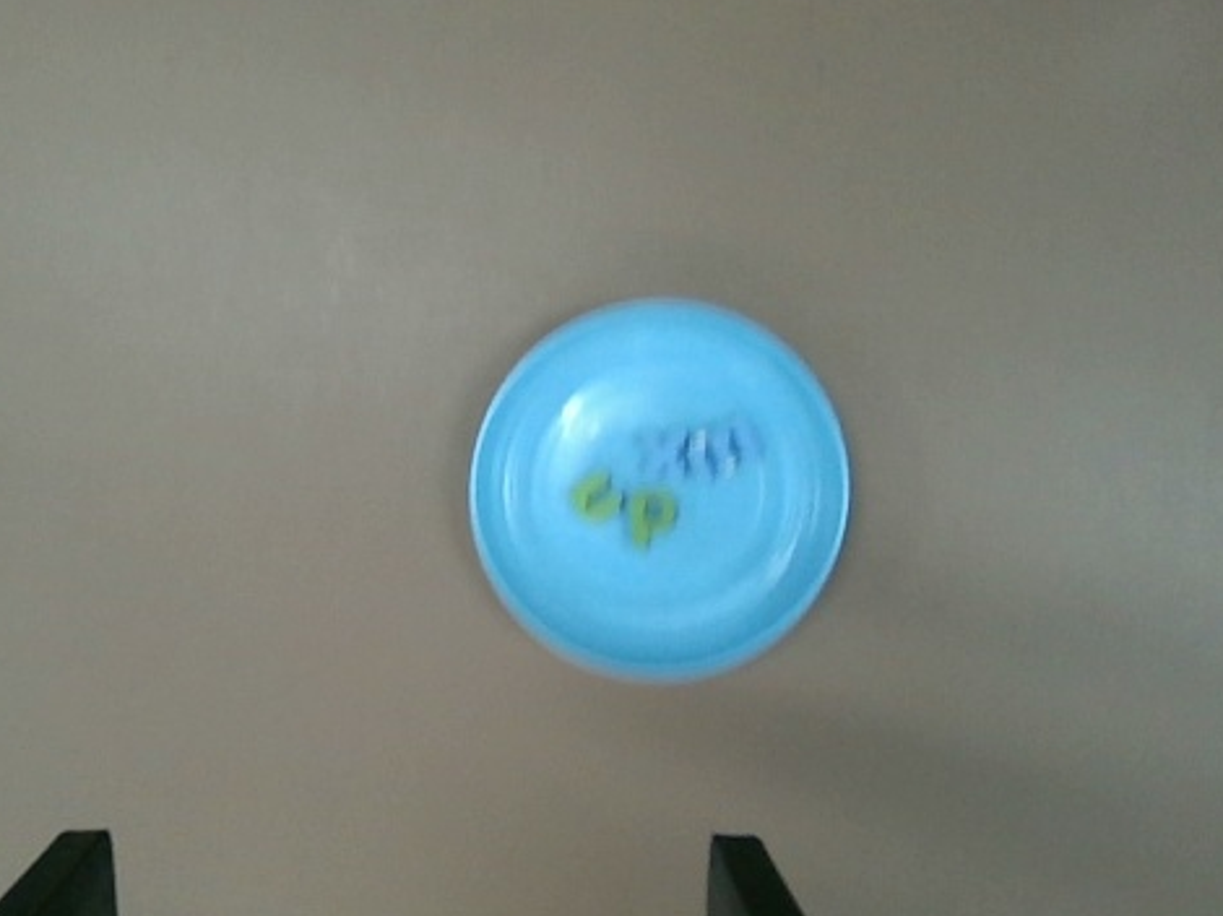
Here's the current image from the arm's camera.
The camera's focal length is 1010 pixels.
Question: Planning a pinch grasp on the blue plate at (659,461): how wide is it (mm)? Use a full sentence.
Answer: The breadth of the blue plate at (659,461) is about 199 mm.

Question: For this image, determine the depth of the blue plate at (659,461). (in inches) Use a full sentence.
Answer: Measured from the camera, the blue plate at (659,461) is 21.7 in away.

